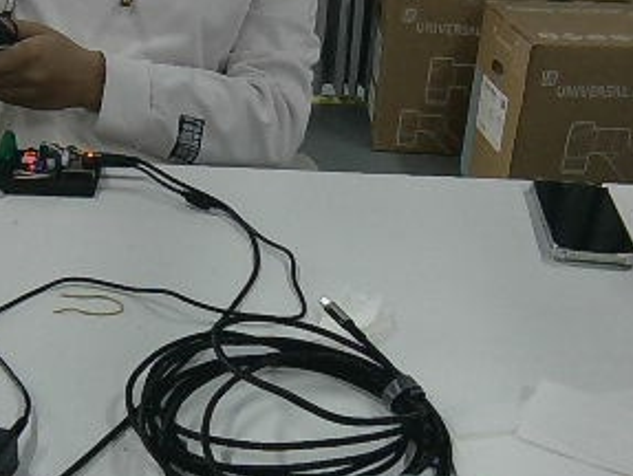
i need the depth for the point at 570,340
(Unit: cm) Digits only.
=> 82
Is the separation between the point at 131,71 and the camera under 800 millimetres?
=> no
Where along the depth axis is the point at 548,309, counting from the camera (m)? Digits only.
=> 0.87
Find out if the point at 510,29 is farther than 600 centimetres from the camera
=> no
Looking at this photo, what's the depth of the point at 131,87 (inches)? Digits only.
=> 48
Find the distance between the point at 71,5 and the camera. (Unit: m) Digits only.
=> 1.27
